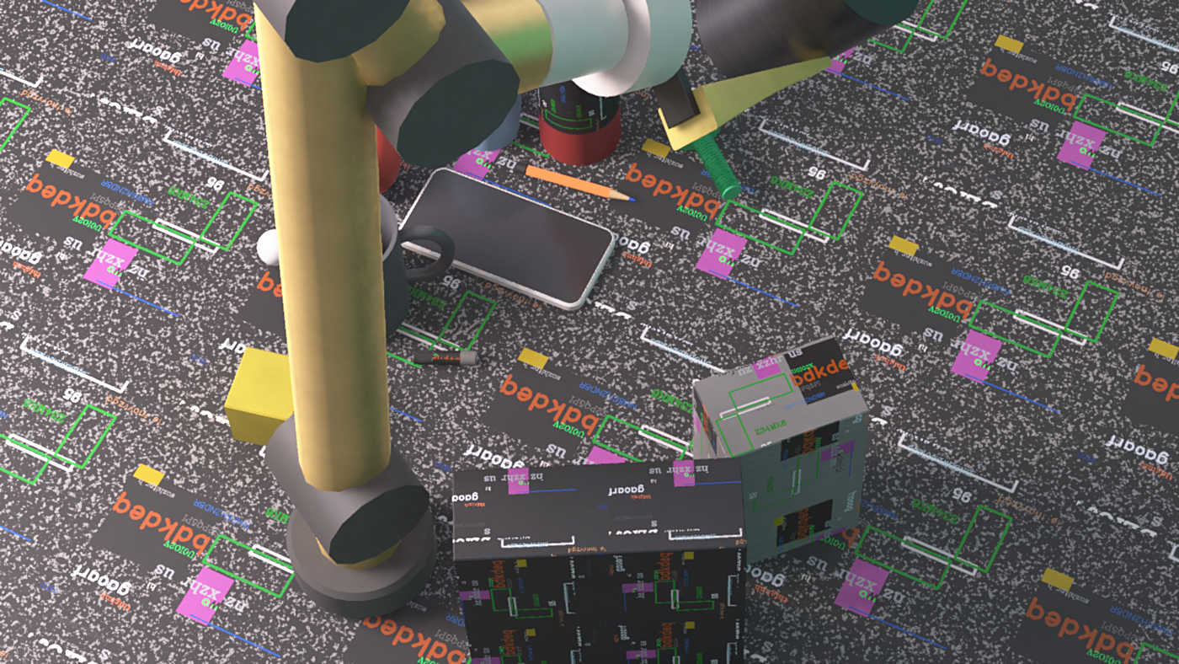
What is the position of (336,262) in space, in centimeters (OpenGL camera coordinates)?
(-13.9, 3.8, -153.2)

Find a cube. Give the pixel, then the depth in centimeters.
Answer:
[259, 396], 188.9 centimeters

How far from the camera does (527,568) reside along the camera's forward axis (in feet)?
5.475

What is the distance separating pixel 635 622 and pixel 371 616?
0.206 m

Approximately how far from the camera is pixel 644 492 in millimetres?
1674

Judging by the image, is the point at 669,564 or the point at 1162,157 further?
the point at 1162,157

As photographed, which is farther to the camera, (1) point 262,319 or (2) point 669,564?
(1) point 262,319

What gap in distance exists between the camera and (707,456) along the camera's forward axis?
178.4 centimetres

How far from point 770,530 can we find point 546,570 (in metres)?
0.216

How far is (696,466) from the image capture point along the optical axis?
5.518 feet

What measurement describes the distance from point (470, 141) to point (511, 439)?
49.1 centimetres

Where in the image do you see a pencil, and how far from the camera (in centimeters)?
(569, 181), 201.8 centimeters

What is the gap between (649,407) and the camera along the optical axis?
6.330 feet

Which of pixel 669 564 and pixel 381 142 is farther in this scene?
pixel 381 142

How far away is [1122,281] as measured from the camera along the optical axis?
6.454ft

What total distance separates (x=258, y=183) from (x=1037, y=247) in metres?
0.567

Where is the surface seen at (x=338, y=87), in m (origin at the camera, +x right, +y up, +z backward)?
(-0.127, 0.124, -1.405)

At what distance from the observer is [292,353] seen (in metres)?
1.635

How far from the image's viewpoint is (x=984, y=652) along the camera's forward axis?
5.994 ft
